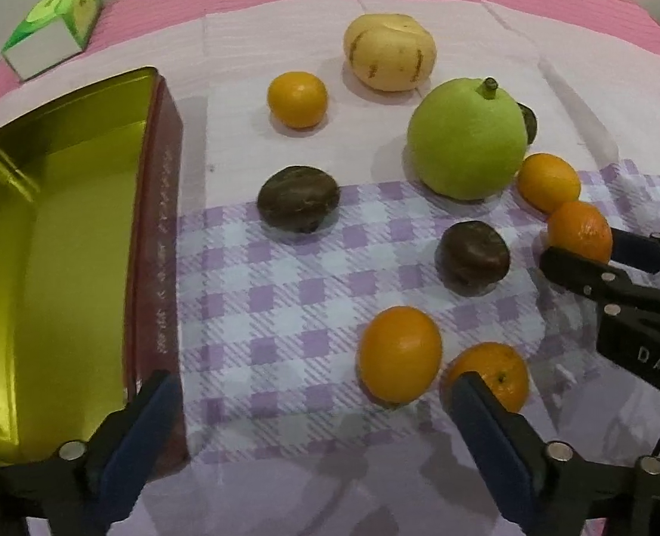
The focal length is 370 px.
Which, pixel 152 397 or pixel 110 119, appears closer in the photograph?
pixel 152 397

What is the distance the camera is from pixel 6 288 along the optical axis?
0.593 feet

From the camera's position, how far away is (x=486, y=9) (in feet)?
0.978

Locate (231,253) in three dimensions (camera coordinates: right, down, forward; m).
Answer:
(-0.052, -0.007, 0.190)

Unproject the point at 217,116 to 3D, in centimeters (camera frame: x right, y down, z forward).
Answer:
(-7.7, -10.5, 23.1)

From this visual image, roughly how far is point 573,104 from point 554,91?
0.022 metres

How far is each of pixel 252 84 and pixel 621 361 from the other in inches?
10.81

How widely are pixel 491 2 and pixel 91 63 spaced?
0.440 m

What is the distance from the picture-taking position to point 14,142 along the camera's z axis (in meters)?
0.195

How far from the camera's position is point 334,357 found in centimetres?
16.9

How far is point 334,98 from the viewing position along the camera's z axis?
23.5cm

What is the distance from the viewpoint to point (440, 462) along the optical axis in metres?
0.149

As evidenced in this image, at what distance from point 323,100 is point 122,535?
27.2cm

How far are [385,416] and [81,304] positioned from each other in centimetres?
17.9

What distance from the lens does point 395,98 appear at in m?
0.235

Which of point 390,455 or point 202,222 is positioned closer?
point 390,455

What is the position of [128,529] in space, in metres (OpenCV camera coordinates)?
(-0.102, 0.135, 0.132)

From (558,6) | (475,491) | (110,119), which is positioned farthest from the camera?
(558,6)

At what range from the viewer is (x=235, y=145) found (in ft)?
0.719

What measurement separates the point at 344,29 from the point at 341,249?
21.5 cm

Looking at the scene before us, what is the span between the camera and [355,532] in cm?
13.7

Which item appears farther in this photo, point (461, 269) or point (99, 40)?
point (99, 40)

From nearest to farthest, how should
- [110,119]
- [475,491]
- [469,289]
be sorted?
[475,491] → [469,289] → [110,119]
